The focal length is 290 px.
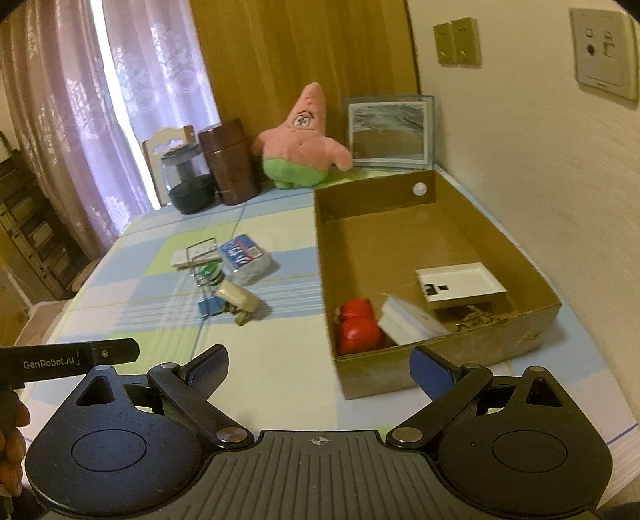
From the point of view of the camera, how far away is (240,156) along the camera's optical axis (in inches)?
24.44

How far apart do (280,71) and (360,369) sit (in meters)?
0.666

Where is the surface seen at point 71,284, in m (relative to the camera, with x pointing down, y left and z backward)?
(0.056, 1.808, -1.624)

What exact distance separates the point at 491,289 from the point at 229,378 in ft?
0.989

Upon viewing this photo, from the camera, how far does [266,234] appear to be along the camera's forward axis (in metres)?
0.529

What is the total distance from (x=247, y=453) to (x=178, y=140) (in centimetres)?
145.6

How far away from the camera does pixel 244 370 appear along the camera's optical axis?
0.304 m

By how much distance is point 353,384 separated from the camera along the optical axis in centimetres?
23.8

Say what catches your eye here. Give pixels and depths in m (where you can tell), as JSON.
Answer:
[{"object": "wall", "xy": [539, 180], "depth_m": 0.292}, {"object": "window strip", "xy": [115, 79]}, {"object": "cardboard box", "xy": [390, 370], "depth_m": 0.228}]

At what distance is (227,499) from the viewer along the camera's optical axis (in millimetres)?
38

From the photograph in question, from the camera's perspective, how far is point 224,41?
51.2cm

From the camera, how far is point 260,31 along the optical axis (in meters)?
0.506

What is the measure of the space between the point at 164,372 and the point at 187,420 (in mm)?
26

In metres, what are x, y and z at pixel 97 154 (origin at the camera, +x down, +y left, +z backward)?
(-0.747, 1.352, -1.334)

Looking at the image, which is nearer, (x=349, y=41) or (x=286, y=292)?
(x=286, y=292)

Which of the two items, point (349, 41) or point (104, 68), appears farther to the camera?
point (104, 68)

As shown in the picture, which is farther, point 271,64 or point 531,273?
point 271,64

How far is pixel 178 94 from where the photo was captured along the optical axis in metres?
1.222
